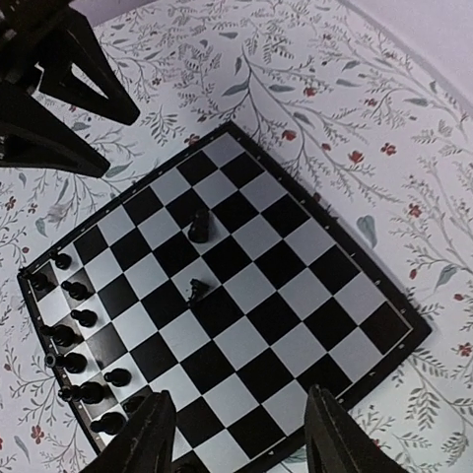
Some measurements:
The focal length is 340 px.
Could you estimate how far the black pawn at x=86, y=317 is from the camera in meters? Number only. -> 0.264
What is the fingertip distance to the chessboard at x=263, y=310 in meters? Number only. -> 0.165
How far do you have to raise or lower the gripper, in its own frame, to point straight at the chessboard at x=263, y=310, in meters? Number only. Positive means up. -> -0.076
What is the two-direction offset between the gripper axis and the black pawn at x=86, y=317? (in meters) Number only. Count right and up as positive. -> (-0.127, -0.090)
